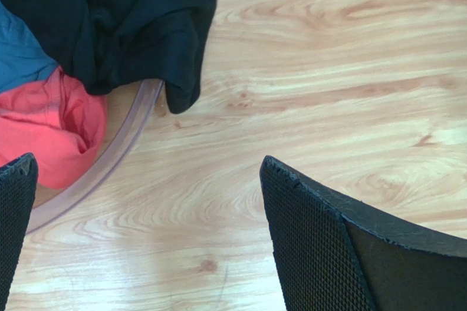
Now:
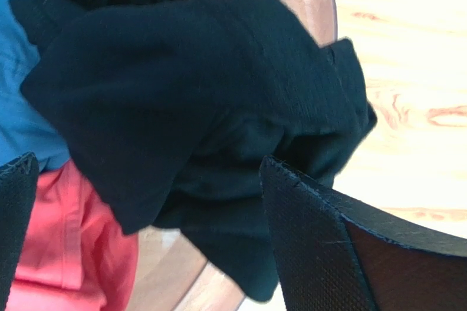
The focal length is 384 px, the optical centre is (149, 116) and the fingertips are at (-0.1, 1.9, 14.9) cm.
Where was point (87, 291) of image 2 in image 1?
[66, 130]
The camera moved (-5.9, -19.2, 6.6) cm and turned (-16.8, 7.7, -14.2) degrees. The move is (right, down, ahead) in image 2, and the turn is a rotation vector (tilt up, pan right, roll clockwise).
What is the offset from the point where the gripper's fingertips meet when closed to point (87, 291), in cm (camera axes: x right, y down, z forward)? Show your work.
In image 1: (66, 130)
Lens distortion: small
Without the rotation = (66, 130) rotated by (16.8, -7.7, 14.2) degrees = (19, -15)
Disparity in y = -15 - 291 = -306 px
Pixels from centre = -15 - 116 = -131 px
Depth = (focal length · move down - pixels from centre · move ahead) / disparity = (384 · (-19.2) - (-131) · 6.6) / (-306) = (-7372.8 - (-864.6)) / (-306) = -6508.2 / (-306) = 21.3 cm
Right of the camera ≈ -3.5 cm
Down from the camera ≈ 9.8 cm
From the fingertips = (right, down, depth) - fingertips = (-3.5, 9.8, 21.3) - (-0.1, 1.9, 14.9) = (-3.4, 7.9, 6.4) cm
Would the fingertips close on that exact spot? no
